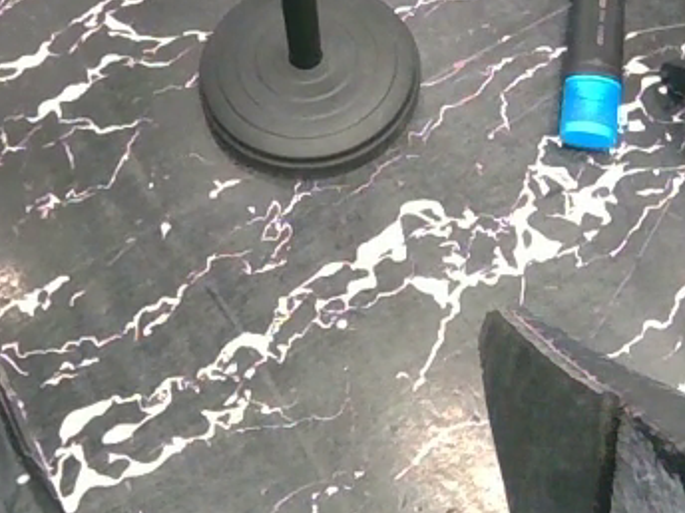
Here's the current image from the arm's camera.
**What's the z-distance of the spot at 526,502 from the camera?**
127 mm

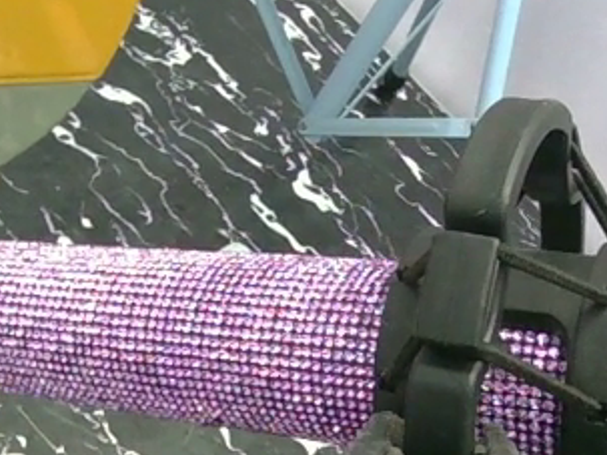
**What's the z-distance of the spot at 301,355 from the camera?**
160 mm

